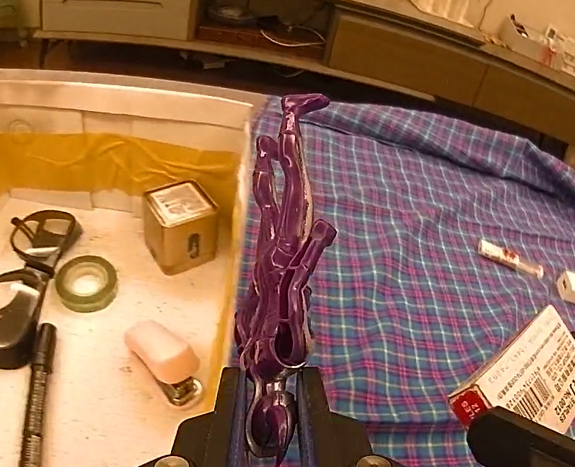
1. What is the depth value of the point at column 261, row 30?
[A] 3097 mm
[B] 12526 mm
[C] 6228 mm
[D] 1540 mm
D
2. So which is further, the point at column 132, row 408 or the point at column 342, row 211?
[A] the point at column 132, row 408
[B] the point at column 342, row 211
B
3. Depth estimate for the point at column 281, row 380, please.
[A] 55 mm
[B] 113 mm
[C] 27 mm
B
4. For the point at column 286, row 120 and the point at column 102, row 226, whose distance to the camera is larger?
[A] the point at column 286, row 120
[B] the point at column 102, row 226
B
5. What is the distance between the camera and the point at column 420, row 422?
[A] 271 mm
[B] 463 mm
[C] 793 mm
A
